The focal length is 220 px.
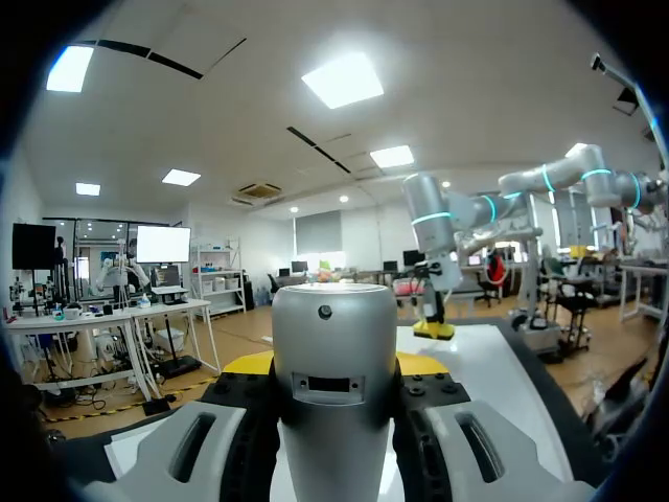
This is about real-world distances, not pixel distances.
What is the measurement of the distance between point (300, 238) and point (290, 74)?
4.61m

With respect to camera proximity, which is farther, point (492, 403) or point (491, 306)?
point (491, 306)

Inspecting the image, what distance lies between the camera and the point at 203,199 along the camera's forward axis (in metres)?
4.04

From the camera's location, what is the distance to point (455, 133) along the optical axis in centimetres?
236.8

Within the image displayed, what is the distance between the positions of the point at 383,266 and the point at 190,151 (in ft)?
14.76

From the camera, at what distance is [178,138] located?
189.2cm

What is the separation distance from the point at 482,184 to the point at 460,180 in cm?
66.9

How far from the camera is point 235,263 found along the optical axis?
4.95 m

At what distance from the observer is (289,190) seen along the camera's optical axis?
446.1 centimetres

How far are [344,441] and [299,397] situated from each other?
26 mm

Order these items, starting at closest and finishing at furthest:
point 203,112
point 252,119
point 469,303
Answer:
1. point 469,303
2. point 203,112
3. point 252,119

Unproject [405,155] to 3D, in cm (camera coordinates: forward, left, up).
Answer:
(312.4, -103.5, 163.4)

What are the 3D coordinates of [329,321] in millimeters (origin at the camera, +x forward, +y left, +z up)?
(72, 3, -21)

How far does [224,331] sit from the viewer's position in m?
3.17

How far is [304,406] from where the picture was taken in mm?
69

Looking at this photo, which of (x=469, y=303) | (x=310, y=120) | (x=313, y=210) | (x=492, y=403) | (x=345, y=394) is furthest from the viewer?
(x=313, y=210)

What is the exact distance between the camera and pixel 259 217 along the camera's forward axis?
548.2cm

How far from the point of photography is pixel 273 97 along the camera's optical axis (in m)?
1.70

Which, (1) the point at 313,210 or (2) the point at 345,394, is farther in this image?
(1) the point at 313,210

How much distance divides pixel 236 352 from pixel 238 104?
9.200 ft

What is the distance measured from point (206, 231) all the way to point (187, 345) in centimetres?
286.3

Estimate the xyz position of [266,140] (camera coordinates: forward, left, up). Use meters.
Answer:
(2.471, 0.953, 1.532)

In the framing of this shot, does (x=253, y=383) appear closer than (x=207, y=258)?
Yes
